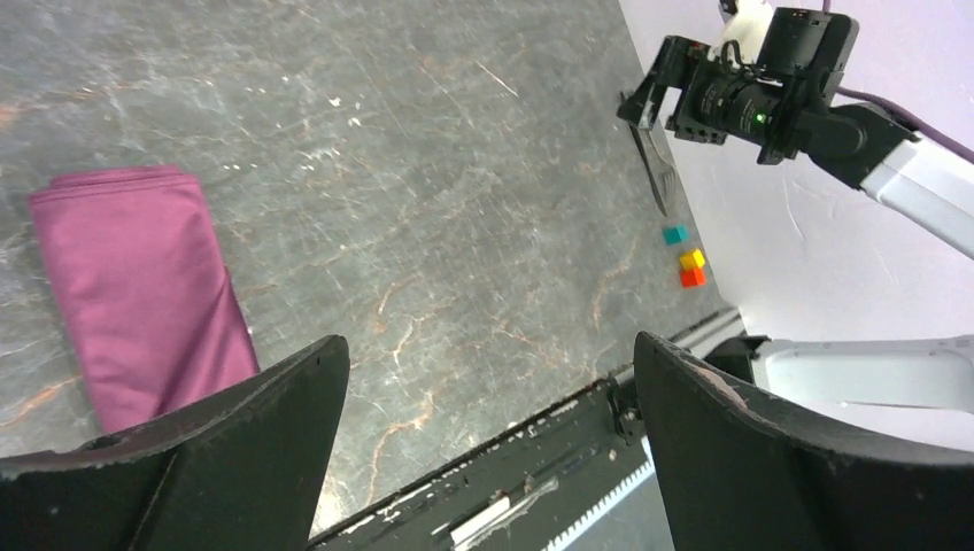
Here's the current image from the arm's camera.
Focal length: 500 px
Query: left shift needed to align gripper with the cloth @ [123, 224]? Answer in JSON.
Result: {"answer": true}
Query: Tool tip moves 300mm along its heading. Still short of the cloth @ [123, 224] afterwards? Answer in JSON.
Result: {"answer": false}
